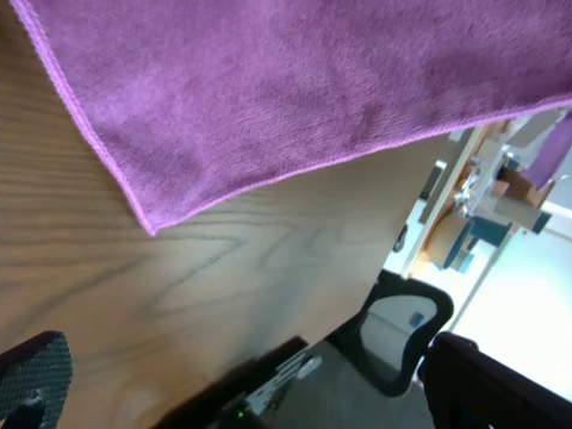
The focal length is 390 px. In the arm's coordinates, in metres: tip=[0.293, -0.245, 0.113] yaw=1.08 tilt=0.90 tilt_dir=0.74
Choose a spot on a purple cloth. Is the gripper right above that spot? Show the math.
Purple cloth: pixel (229, 94)
Spot straight below the gripper: (5, 166)
Error right in the image ~ 0.119 m
Error up in the image ~ -0.006 m (measured in the arm's xy plane; from this camera angle, the point appears above the landing spot)
Image right, in the arm's axes = (cos(yaw), sin(yaw)) = (cos(1.08), sin(1.08)) = (0.471, 0.882)
Image up, in the arm's axes = (-sin(yaw), cos(yaw)) = (-0.882, 0.471)
Move = error right * image right + error up * image up = 0.119 * (0.471, 0.882) + (-0.006) * (-0.882, 0.471) = (0.061, 0.102) m
Goal = tip + move = (0.293, -0.245) + (0.061, 0.102) = (0.354, -0.143) m
Distance to move = sqrt(0.061**2 + 0.102**2) = 0.119 m
Lined up (within 0.02 m)? 0.119 >= 0.02, so no
